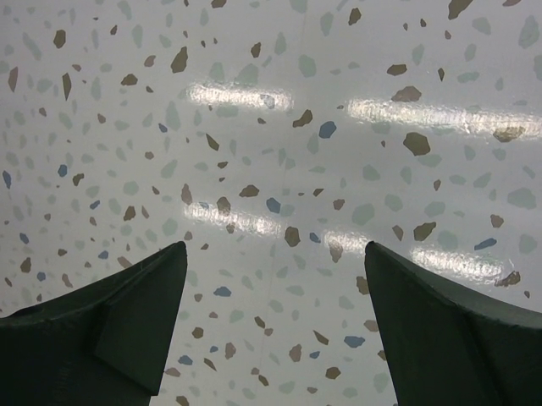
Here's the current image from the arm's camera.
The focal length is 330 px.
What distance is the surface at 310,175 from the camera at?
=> 287 mm
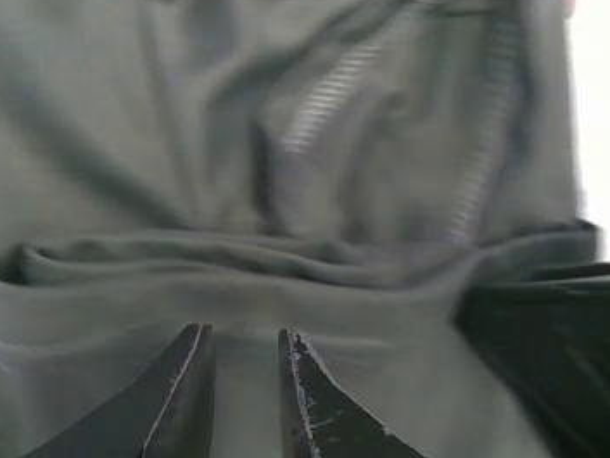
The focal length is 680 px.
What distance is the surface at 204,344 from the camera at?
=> 131 mm
